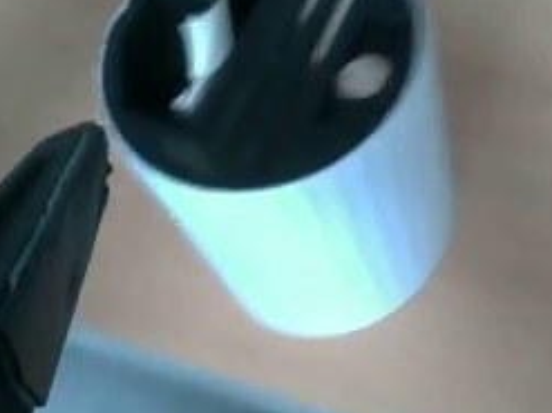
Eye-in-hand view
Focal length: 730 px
Q: pixel (296, 222) further than 150 millimetres from cam
A: Yes.
Q: How much distance separates the camera from pixel (528, 318)? No need to be exact. Answer in a sentence.
A: Pixel (528, 318) sits 446 millimetres from the camera.
Q: Judging by depth only, is pixel (36, 52) nearer to the viewer than pixel (481, 315)?
A: No.
Q: What is the depth value of pixel (488, 63)? No need to be exact. Answer in a sentence.
A: The distance from the camera to pixel (488, 63) is 533 millimetres.
